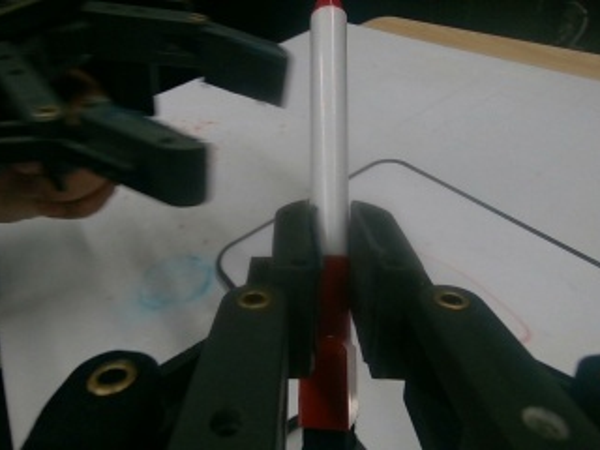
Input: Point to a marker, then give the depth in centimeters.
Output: column 329, row 120, 10.0 centimeters
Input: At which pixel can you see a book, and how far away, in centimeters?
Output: I can't answer that: there isn't a book in the photo.
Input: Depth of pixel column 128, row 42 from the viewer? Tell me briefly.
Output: Roughly 17.1 centimeters.
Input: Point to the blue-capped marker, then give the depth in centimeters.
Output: No blue-capped marker in view, so I can't say.
